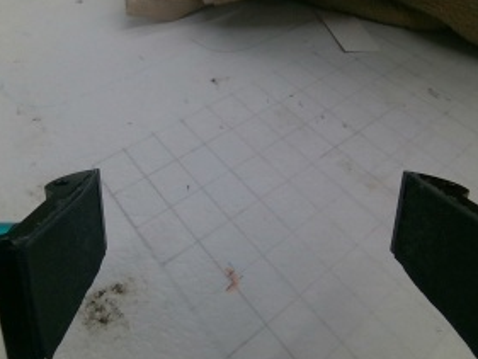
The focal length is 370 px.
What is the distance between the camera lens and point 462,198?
0.280 ft

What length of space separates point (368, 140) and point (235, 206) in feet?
0.31

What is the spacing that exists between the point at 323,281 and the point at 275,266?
0.072 ft

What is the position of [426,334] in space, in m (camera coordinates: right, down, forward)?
(0.075, 0.062, 0.154)

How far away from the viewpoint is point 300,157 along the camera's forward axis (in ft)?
0.69

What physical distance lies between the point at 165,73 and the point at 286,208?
5.06 inches

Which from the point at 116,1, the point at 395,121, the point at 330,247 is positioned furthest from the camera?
the point at 116,1

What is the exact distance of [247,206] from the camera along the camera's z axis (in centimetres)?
18.6

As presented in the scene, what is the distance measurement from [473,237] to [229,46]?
0.23 meters

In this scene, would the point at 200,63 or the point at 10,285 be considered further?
the point at 200,63

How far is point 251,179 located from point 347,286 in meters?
0.07

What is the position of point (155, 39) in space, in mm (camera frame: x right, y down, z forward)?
(-63, -105, 271)

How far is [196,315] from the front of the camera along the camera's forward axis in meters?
0.15

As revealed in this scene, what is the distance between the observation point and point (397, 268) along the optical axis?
172 mm

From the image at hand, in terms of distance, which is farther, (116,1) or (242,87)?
(116,1)

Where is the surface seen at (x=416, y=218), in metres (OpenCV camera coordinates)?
(0.044, 0.010, 0.095)

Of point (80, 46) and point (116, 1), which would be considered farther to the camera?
point (116, 1)

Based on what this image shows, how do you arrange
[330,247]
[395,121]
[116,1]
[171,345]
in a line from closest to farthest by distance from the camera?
[171,345] → [330,247] → [395,121] → [116,1]

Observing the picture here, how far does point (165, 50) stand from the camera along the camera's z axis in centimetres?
26.4

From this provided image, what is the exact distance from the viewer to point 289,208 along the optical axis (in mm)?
187

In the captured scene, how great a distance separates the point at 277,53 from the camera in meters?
0.27

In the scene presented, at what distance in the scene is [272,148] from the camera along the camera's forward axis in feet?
0.69

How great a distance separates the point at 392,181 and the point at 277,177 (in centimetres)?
6.1
